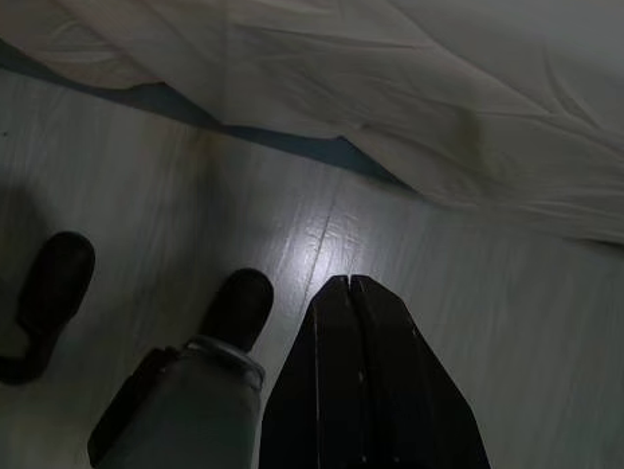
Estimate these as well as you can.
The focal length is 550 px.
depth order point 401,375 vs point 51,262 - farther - point 51,262
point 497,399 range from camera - 27.5 in
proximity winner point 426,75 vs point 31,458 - point 426,75
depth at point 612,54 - 9.7 in
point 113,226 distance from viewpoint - 25.5 in
